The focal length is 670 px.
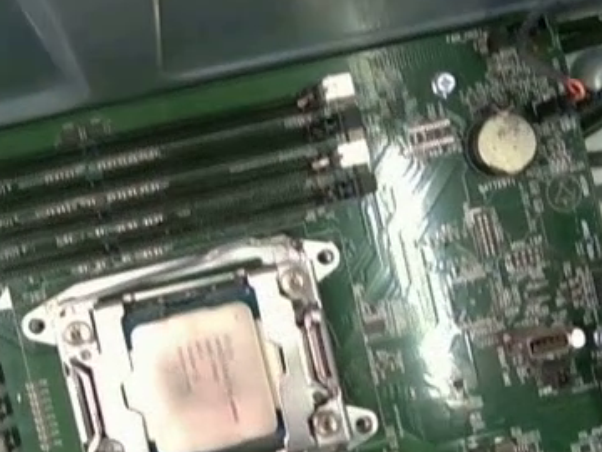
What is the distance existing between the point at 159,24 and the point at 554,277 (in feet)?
0.507

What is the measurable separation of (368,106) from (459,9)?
3.9 cm

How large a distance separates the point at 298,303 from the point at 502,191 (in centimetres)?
7.9

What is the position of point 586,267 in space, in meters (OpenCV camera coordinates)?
(0.095, 0.014, 0.236)

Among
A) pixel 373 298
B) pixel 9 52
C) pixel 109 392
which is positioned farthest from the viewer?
pixel 373 298

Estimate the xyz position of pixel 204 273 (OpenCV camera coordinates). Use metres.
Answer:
(-0.030, 0.015, 0.206)

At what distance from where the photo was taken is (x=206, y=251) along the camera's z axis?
208 millimetres

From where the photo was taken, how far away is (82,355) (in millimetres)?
199

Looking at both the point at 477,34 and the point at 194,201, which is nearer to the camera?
the point at 194,201

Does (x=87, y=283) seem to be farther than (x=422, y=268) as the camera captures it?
No

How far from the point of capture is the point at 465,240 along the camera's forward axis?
228 millimetres

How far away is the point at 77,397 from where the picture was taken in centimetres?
19.6

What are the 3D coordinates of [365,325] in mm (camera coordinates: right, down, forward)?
(21, 33, 219)

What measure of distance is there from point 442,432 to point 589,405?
0.052 m

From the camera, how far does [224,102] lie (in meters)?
0.213

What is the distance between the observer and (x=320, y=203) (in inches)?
8.44

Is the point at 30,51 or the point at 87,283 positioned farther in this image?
the point at 87,283

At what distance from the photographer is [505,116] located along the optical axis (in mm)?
226

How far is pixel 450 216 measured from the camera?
227 millimetres

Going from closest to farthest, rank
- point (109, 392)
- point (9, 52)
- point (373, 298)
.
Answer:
point (9, 52)
point (109, 392)
point (373, 298)

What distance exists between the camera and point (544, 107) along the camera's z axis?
0.756ft

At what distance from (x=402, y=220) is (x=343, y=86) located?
0.049 metres

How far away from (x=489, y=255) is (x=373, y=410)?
64mm
